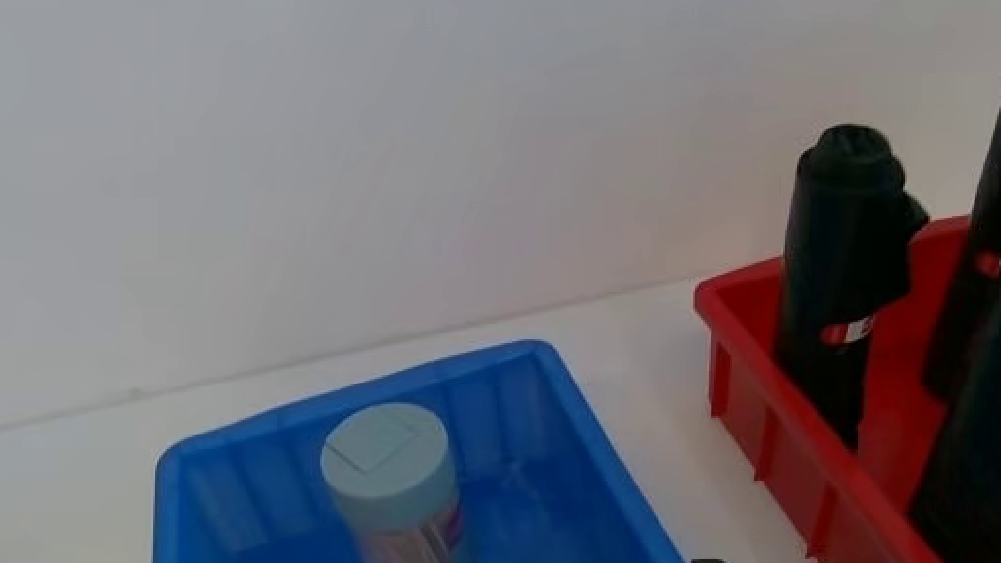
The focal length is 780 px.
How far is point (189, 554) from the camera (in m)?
0.291
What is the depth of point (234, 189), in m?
0.397
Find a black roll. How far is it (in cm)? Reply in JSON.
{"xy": [852, 216], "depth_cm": 27.3}
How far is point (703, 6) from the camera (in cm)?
39.6
